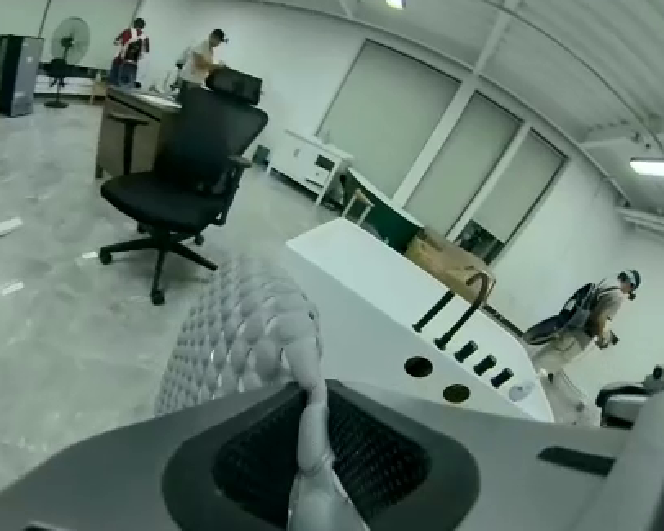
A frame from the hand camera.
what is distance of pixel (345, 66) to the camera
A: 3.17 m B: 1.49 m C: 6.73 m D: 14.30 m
A: 3.17 m
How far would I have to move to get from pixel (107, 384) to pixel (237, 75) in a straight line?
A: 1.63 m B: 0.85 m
A: 1.63 m
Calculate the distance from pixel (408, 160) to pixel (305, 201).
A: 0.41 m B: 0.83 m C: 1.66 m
C: 1.66 m
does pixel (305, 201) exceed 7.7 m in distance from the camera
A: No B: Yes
A: No
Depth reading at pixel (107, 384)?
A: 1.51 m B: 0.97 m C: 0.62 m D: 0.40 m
C: 0.62 m
